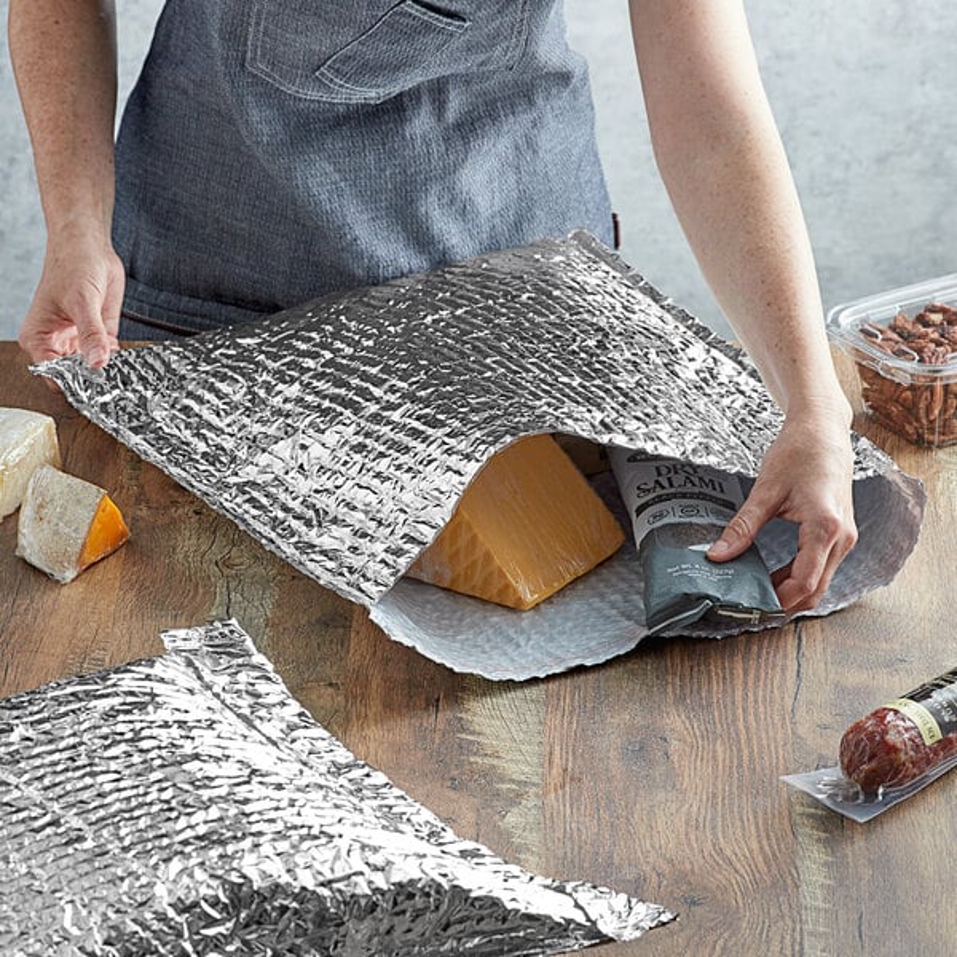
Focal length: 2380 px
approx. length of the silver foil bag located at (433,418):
0.55 metres
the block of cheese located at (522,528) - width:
0.12 metres
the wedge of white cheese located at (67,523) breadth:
0.06 metres
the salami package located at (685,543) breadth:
0.08 metres
